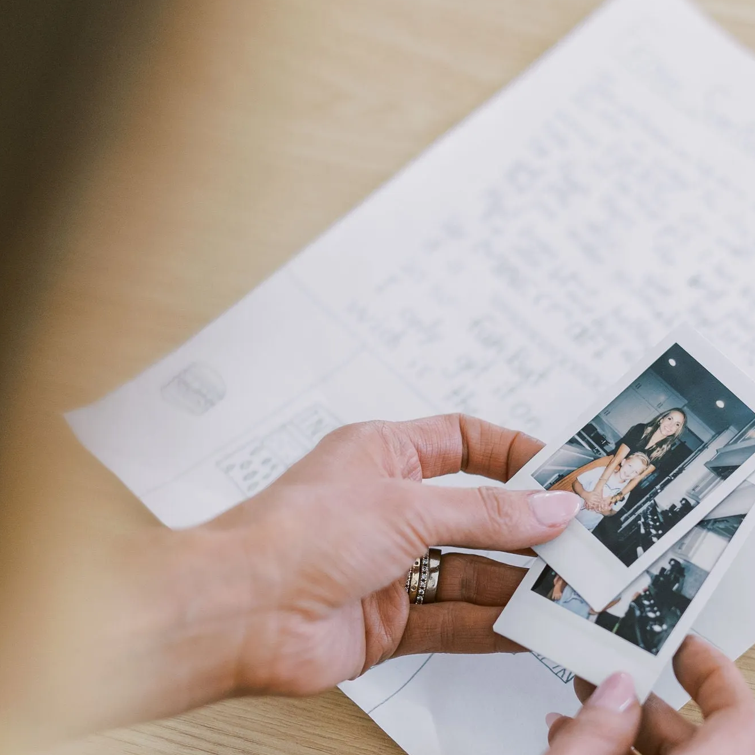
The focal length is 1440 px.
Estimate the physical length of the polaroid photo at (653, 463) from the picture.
Estimated 88 millimetres.
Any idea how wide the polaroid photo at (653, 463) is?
It measures about 49 millimetres.
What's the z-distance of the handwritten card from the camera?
It's roughly 528 millimetres from the lens.
